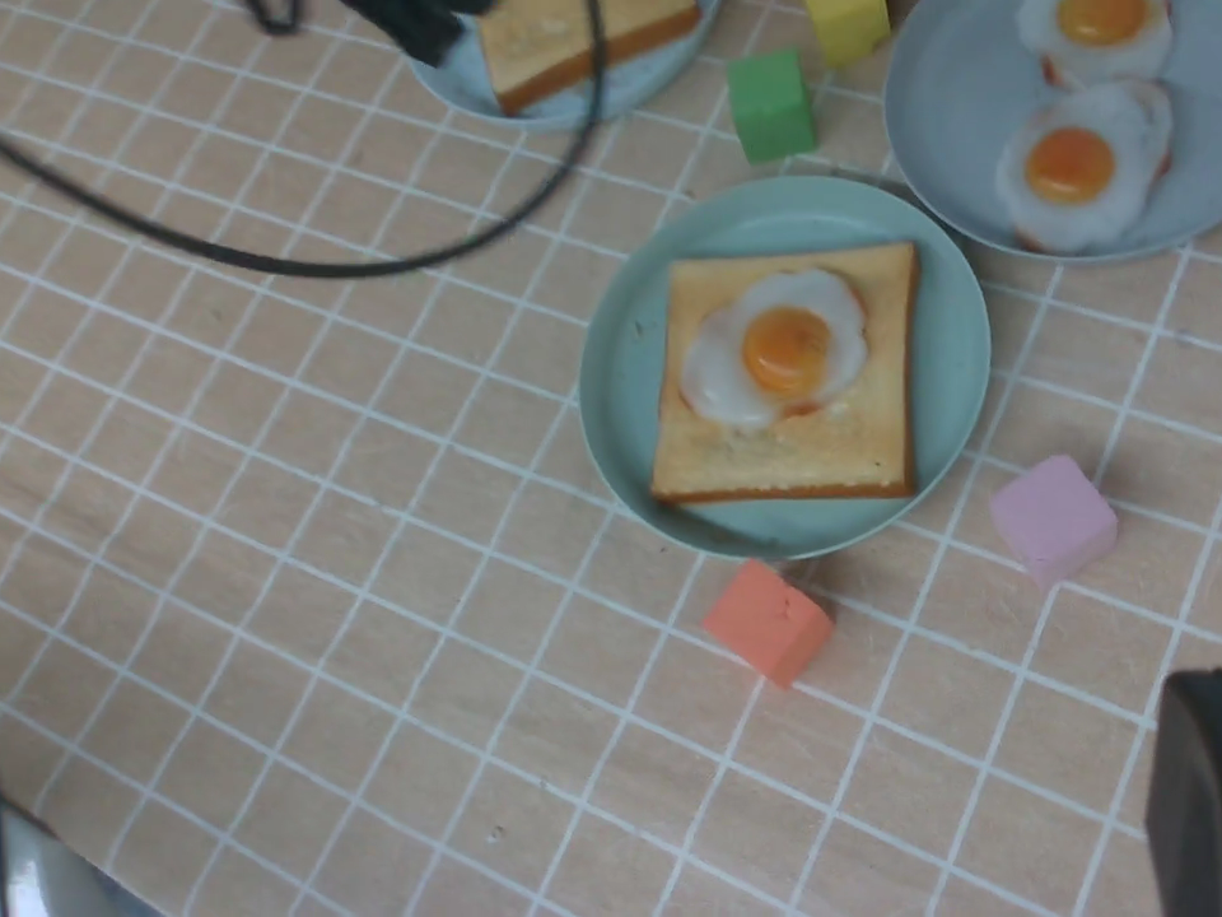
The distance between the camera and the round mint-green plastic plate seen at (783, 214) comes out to 55.0 centimetres.
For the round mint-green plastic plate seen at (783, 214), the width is 18.6 centimetres.
